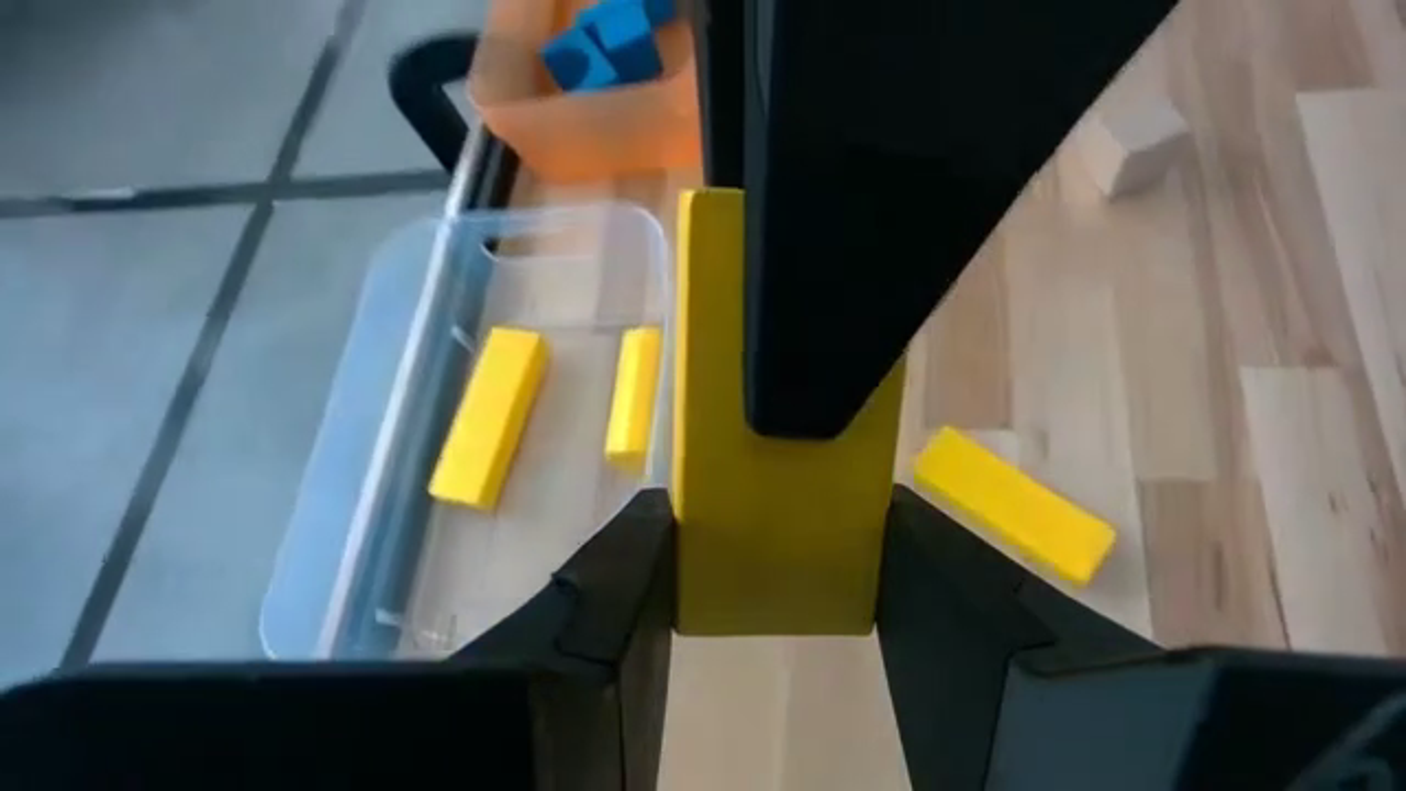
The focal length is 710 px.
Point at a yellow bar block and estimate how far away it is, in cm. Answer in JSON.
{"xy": [642, 343], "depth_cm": 33.2}
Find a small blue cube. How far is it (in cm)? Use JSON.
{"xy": [578, 64], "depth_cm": 42.4}
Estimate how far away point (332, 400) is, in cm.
29.8
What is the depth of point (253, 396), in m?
1.600
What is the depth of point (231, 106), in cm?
209.2
